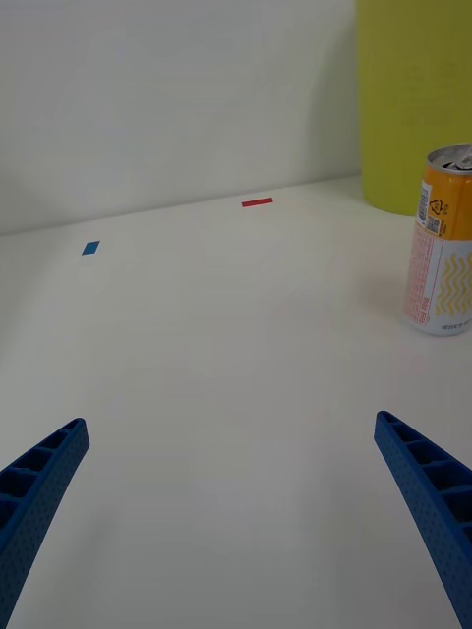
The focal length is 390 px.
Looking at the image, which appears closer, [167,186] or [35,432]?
[35,432]

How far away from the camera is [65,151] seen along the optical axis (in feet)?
1.814

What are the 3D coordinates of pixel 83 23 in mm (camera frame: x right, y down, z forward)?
(-182, -352, 458)

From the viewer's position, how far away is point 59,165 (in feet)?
1.853

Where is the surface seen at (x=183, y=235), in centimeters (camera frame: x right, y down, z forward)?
(-7.0, -11.1, 52.7)

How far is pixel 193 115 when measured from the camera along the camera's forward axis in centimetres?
53.1

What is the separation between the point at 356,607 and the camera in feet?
0.561

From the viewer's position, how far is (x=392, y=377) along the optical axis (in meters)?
0.279

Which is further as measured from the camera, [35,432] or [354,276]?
[354,276]

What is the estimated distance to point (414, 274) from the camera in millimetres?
294

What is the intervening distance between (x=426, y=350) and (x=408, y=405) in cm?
6.1

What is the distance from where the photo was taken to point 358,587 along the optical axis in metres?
0.177

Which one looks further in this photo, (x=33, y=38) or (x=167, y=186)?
(x=167, y=186)

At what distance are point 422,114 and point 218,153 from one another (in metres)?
0.279

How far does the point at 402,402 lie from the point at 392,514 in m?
0.080

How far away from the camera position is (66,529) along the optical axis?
22.1 centimetres

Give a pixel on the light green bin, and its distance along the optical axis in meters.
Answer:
[413, 97], 0.390 meters

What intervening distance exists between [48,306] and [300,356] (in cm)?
29.7
